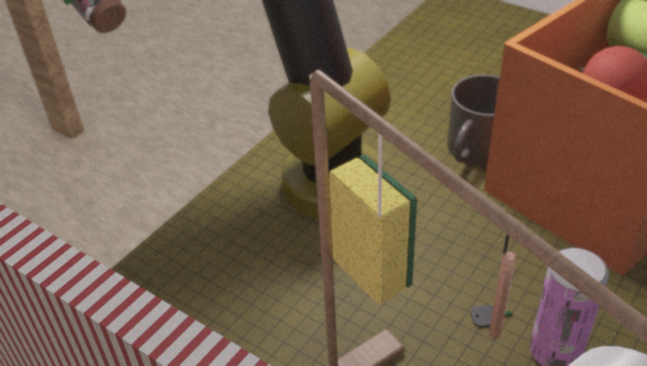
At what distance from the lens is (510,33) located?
124.0 cm

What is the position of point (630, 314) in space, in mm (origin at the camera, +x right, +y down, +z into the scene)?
(142, 61, 345)

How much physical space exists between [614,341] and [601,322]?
0.026 m

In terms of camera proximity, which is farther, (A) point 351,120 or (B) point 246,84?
(B) point 246,84

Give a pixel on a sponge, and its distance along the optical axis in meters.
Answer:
[369,234], 0.539 meters

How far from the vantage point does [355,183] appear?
1.780 ft

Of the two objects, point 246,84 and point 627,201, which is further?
point 246,84

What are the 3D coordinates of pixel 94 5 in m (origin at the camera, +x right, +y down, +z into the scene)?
(-0.338, -0.263, 1.101)

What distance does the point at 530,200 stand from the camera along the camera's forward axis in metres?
0.901

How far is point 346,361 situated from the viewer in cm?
76.3

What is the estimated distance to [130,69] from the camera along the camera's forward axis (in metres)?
2.344

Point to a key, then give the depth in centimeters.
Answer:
(484, 316), 80.8 centimeters

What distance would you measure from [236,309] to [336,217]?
30.2 centimetres

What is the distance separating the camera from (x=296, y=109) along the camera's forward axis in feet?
2.770

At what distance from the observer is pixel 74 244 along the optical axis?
1.786 meters

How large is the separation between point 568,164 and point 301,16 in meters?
0.336

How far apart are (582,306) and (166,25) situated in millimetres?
2115

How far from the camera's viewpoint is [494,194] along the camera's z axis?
947 millimetres

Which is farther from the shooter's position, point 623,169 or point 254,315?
point 254,315
